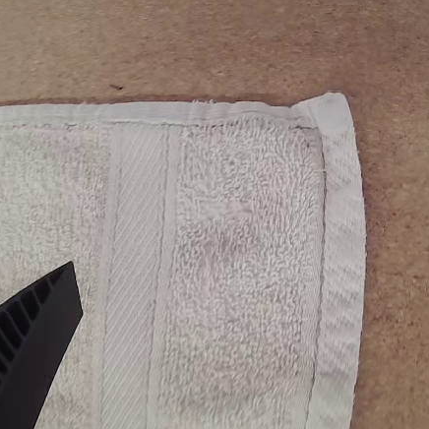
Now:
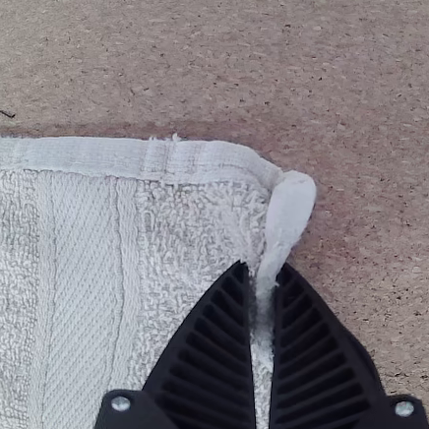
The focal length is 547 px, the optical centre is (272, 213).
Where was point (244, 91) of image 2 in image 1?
[286, 74]
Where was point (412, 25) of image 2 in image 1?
[401, 31]
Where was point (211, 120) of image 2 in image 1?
[263, 92]
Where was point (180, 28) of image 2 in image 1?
[243, 32]
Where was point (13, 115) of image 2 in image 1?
[121, 88]
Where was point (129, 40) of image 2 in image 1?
[208, 40]
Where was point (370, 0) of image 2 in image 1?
[372, 15]
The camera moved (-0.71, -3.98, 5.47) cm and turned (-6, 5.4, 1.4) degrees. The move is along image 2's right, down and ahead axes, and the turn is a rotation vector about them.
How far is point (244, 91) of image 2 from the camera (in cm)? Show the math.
Match in image 1: (286, 74)
Lens distortion: too large to triangulate
Estimated depth ≈ 12.8 cm
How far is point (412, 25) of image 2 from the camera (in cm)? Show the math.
Match in image 1: (401, 31)
Lens distortion: too large to triangulate
Estimated depth ≈ 12.7 cm
